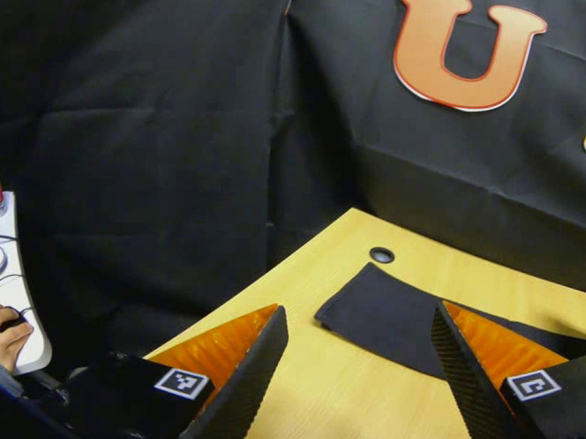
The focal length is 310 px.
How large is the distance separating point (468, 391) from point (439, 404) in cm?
32.5

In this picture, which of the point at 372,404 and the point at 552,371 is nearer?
the point at 552,371

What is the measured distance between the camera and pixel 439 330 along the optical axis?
0.13m

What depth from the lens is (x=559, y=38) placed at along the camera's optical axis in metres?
0.30

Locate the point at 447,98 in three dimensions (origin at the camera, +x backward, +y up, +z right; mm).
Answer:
(-509, 285, 308)

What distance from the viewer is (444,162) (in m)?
0.57

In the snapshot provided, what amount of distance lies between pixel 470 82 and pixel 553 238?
17.33 inches

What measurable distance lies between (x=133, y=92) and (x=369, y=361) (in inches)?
28.11

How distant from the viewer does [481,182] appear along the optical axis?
53.5 centimetres

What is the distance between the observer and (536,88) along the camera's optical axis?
383 millimetres

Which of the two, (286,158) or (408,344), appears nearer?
(408,344)

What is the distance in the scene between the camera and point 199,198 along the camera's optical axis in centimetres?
73.1

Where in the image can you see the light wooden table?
(333, 420)

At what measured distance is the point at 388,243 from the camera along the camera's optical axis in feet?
2.11

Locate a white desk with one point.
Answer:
(11, 273)

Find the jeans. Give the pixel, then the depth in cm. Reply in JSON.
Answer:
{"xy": [384, 321], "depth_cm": 43.3}

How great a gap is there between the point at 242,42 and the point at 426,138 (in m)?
0.50

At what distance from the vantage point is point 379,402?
31.1 cm

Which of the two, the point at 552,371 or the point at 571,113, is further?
the point at 571,113

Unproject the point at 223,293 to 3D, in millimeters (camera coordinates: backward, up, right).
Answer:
(-885, -255, -219)
